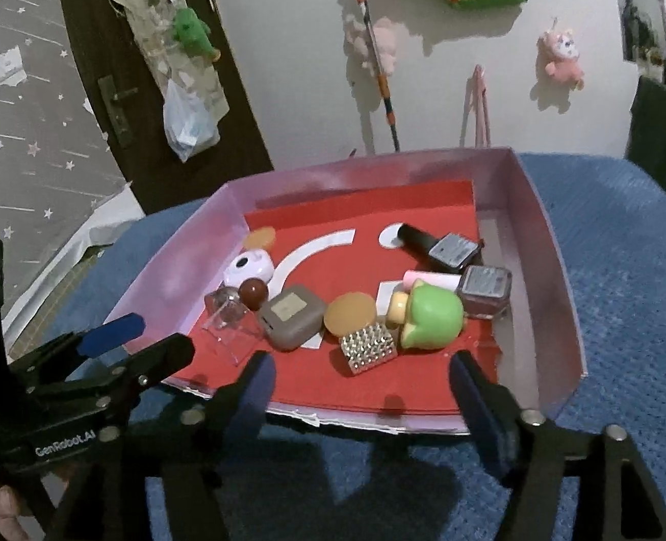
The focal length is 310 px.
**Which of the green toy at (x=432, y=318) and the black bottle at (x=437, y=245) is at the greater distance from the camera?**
black bottle

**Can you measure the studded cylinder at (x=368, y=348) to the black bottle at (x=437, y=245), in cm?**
10.1

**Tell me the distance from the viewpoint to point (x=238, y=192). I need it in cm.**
35.0

